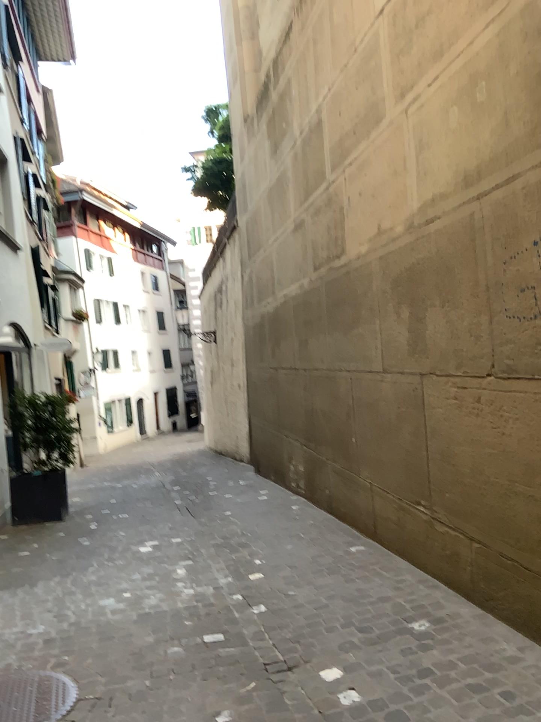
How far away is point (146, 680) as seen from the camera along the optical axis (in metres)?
2.87

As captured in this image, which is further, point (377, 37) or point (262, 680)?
point (377, 37)

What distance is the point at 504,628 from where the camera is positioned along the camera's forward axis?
2.94 meters

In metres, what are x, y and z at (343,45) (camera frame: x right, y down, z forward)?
(0.59, -2.42, 4.72)

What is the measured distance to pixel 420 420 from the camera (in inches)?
152

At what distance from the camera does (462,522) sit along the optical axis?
3395 millimetres

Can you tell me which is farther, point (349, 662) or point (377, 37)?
point (377, 37)

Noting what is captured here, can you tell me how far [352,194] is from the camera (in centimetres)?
478

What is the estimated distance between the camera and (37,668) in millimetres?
3111

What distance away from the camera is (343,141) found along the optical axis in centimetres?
488

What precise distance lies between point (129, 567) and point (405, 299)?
295 cm

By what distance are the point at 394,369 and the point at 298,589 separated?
63.3 inches

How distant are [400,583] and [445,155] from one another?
2.58 m

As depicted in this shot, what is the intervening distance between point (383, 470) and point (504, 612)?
5.32ft

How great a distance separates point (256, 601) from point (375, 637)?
97 centimetres

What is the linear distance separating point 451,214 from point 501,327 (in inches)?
29.7

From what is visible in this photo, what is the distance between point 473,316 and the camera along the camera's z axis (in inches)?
123

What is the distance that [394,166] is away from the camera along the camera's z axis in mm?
3945

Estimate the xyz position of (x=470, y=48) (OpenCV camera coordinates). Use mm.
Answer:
(988, -1496, 2939)

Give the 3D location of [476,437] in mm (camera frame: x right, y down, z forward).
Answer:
(1100, 446, 3184)
